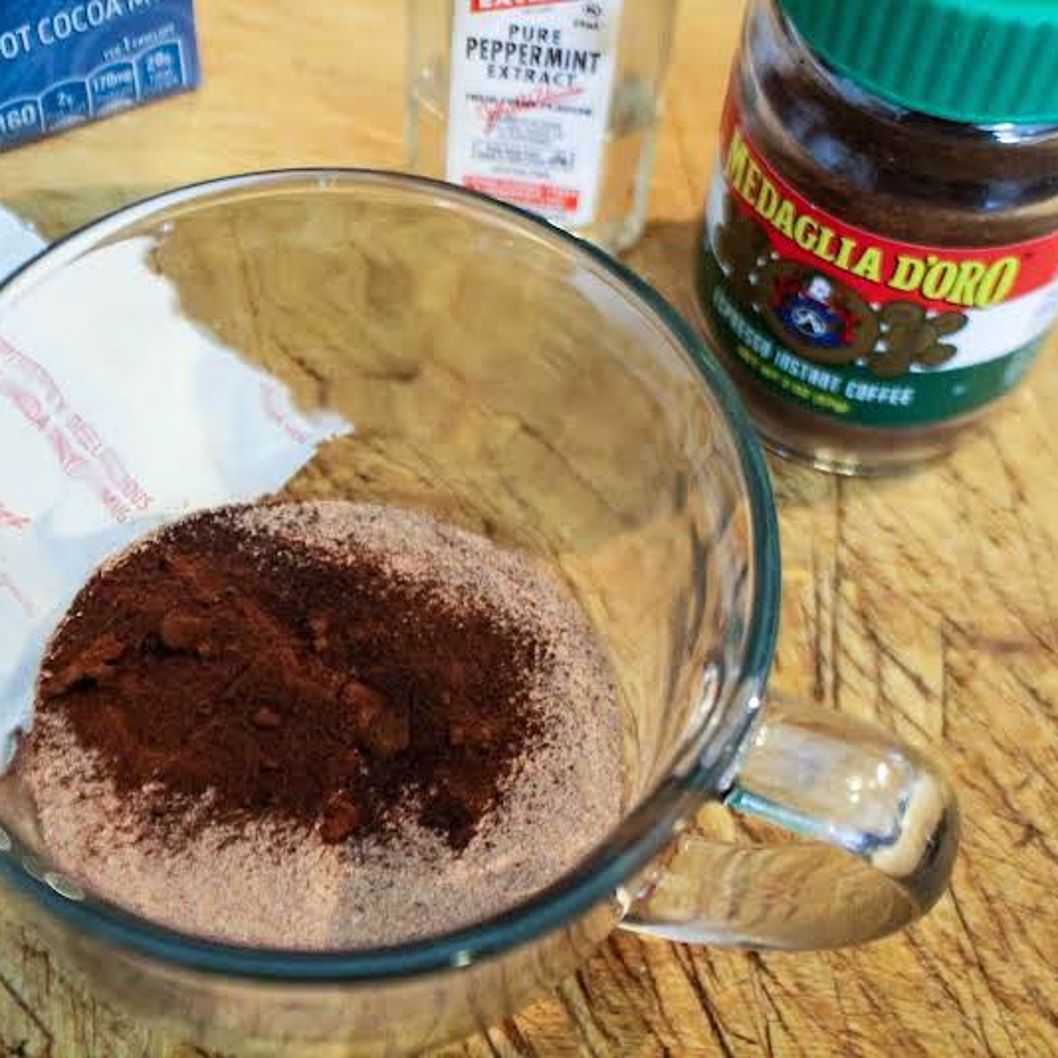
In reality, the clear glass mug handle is 2.7 centimeters wide.
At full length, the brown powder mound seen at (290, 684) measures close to 6.1 centimeters.
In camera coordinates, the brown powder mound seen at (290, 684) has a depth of 32.3 centimeters.
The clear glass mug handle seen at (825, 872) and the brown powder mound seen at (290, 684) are 6.8 centimeters apart.
